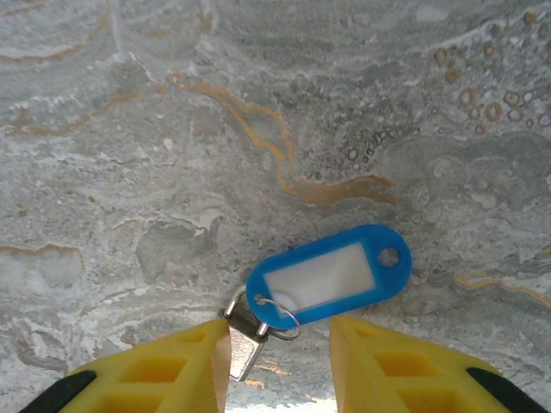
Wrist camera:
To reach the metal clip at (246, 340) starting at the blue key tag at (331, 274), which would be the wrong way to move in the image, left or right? right
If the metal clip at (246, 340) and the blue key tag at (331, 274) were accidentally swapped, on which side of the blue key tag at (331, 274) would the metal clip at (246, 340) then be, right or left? right
